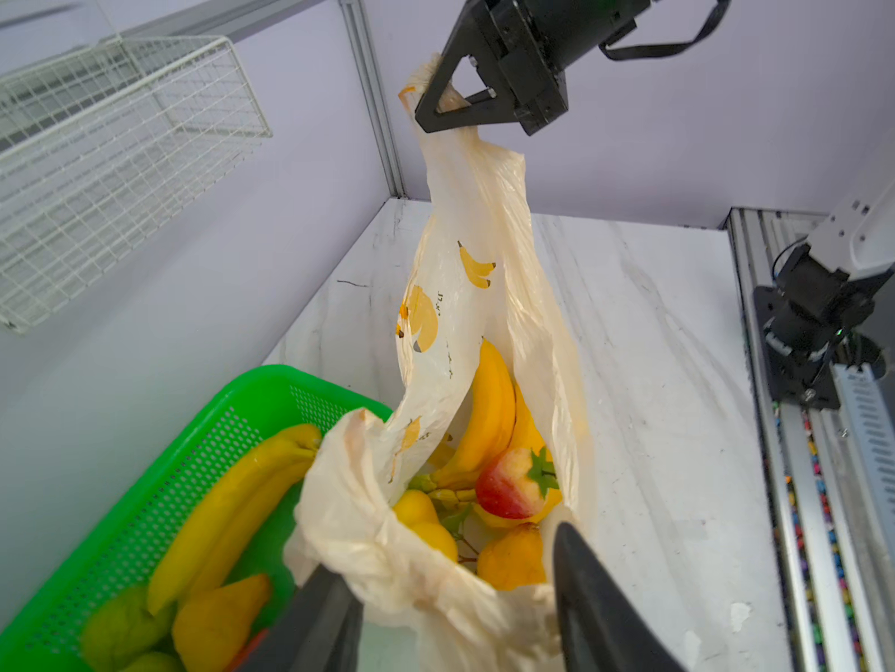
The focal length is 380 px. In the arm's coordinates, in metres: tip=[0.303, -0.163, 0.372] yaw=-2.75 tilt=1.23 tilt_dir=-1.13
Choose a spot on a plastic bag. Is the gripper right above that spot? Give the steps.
Plastic bag: at (481, 628)
Spot straight below the gripper: (459, 549)
Gap right in the picture ~ 0.005 m
Gap up in the picture ~ -0.015 m
Picture right, in the arm's axes = (cos(yaw), sin(yaw)) = (cos(-2.75), sin(-2.75)) = (-0.924, -0.382)
Picture up, in the arm's axes = (-sin(yaw), cos(yaw)) = (0.382, -0.924)
Move = gap right * picture right + gap up * picture up = 0.005 * (-0.924, -0.382) + (-0.015) * (0.382, -0.924) = (-0.010, 0.012) m
Goal = tip + move = (0.303, -0.163) + (-0.010, 0.012) = (0.293, -0.151) m
Length of the move = sqrt((-0.010)**2 + 0.012**2) = 0.016 m
Lined up (within 0.02 m)? 0.016 < 0.02, so yes
